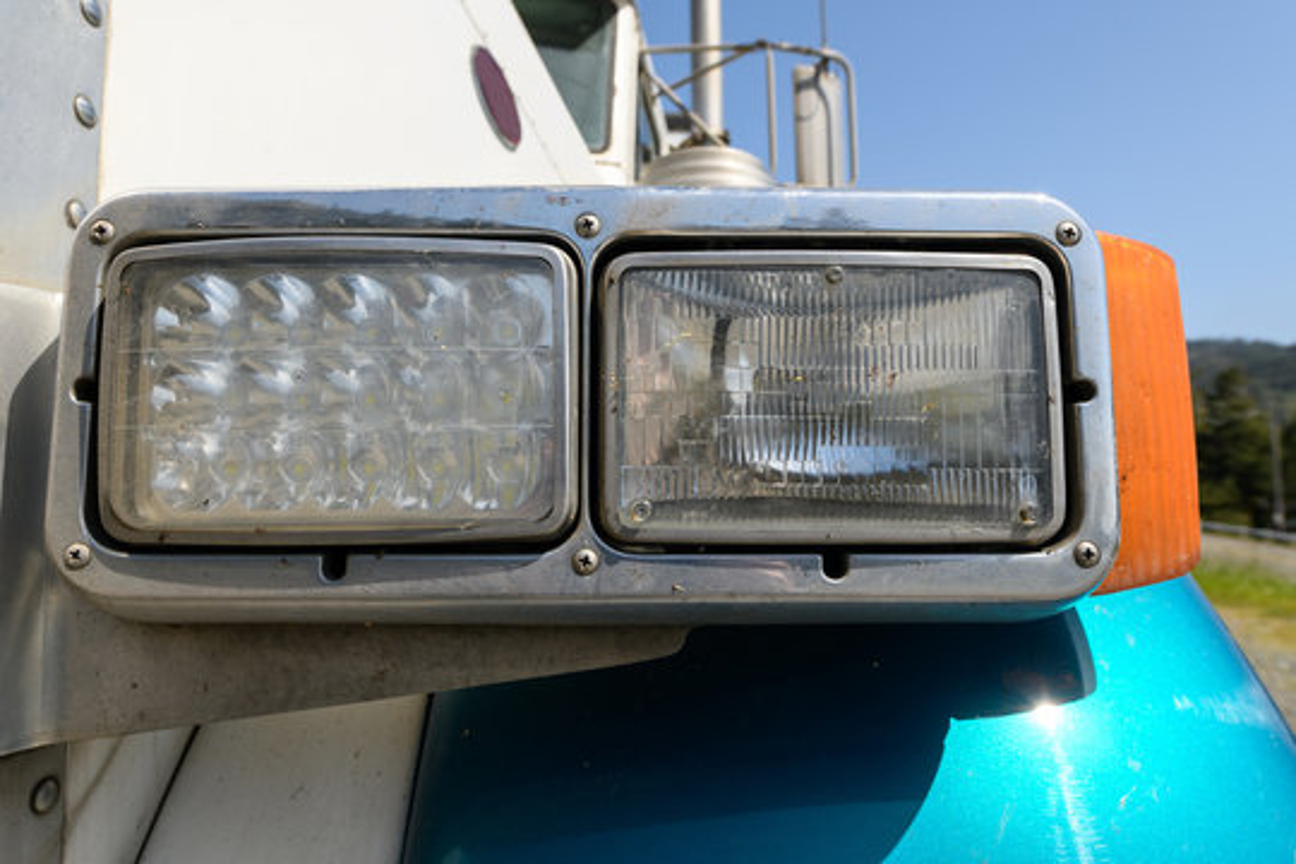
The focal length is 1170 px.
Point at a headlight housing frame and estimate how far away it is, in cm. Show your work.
Position in the image: (586, 543)
Opposite edges: (54, 435), (1105, 414)
Apparent span = sqrt((1105 - 54)^2 + (435 - 414)^2) = 1051 px
Actual span ≈ 36.5 cm
Distance from the camera = focal length * actual span / apparent span = 1170 * 36.5 / 1051 = 40.6 cm
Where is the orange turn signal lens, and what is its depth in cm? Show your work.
Position in the image: (1153, 416)
Opposite edges: (1138, 243), (1158, 579)
Apparent span = sqrt((1158 - 1138)^2 + (579 - 243)^2) = 337 px
Actual span ≈ 12.9 cm
Distance from the camera = focal length * actual span / apparent span = 1170 * 12.9 / 337 = 44.8 cm
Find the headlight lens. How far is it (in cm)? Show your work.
Position in the image: (337, 390)
Opposite edges: (106, 394), (567, 385)
Apparent span = sqrt((567 - 106)^2 + (394 - 385)^2) = 461 px
Actual span ≈ 15.9 cm
Distance from the camera = focal length * actual span / apparent span = 1170 * 15.9 / 461 = 40.4 cm
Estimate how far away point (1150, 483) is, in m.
0.445
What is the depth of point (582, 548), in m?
0.407
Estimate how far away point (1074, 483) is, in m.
0.411
